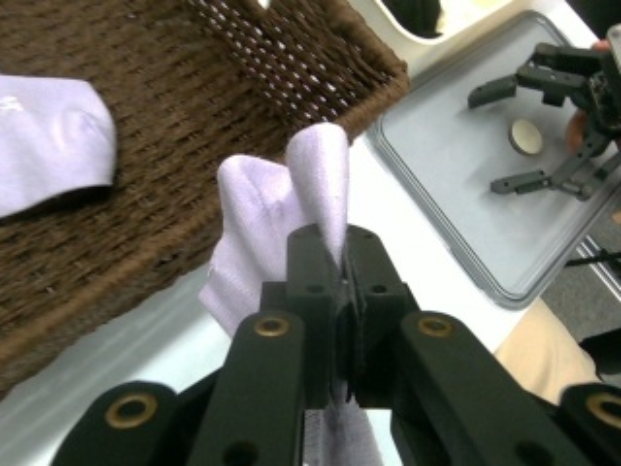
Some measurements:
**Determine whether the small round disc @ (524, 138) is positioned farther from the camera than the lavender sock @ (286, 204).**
yes

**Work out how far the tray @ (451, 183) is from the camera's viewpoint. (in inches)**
14.0 inches

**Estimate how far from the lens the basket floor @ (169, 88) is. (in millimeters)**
288 millimeters

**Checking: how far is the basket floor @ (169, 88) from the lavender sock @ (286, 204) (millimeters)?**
198 millimeters

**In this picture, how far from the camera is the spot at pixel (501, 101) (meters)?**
0.408 meters

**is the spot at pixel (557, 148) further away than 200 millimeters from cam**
yes

